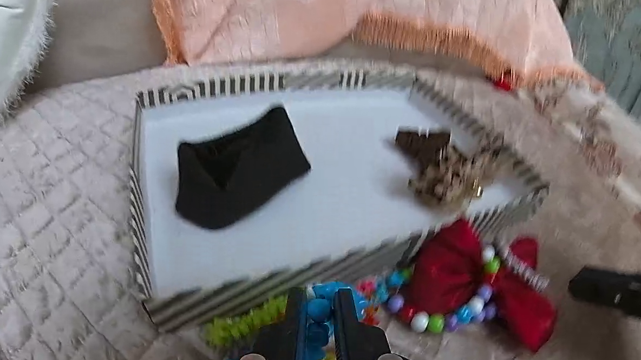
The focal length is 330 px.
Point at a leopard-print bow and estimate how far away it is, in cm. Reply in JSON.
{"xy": [452, 175], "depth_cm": 24.4}
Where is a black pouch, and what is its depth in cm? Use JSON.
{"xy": [235, 170], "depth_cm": 18.9}
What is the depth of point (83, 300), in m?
0.159
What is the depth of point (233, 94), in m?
0.308
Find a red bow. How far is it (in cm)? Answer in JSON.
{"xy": [452, 272], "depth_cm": 18.2}
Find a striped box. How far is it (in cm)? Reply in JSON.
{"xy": [268, 280], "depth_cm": 15.5}
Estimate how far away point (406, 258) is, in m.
0.199
